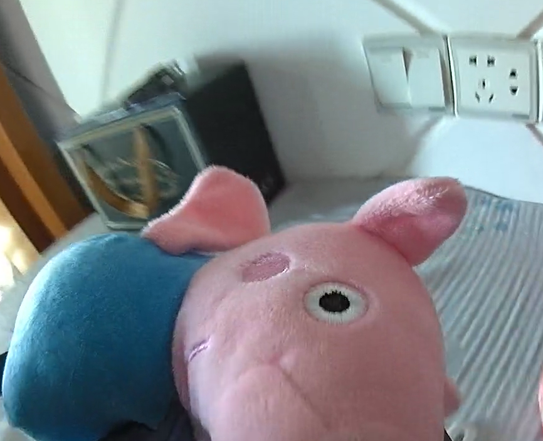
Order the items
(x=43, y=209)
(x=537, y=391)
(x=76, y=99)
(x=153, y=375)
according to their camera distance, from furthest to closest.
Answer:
1. (x=43, y=209)
2. (x=76, y=99)
3. (x=537, y=391)
4. (x=153, y=375)

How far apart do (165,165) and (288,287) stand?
1.163 feet

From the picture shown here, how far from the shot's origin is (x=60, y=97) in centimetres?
63.5

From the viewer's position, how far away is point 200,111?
38.4 cm

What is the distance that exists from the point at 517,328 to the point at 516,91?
21.6cm

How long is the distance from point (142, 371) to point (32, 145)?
0.715 m

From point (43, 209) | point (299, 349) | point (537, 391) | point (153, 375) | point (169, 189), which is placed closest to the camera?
point (299, 349)

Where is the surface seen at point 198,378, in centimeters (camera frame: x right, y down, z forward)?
(-2.0, 4.2, 9.7)

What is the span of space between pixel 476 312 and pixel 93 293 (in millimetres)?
271

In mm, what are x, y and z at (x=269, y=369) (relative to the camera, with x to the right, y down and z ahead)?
(-1, 34, 83)

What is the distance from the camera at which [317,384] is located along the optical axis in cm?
7.6

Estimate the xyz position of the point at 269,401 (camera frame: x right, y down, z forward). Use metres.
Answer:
(-0.001, 0.039, 0.077)

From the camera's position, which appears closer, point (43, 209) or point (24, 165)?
point (24, 165)

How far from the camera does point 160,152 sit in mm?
414

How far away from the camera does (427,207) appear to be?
119 millimetres

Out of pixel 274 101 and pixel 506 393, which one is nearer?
pixel 506 393

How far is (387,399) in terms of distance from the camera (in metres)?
0.074

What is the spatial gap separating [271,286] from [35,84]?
2.547ft

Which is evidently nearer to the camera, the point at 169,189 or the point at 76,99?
the point at 169,189

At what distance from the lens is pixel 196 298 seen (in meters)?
0.116

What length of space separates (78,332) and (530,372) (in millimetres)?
270

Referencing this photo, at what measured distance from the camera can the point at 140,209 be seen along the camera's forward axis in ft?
1.590

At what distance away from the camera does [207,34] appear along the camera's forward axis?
43.3 cm
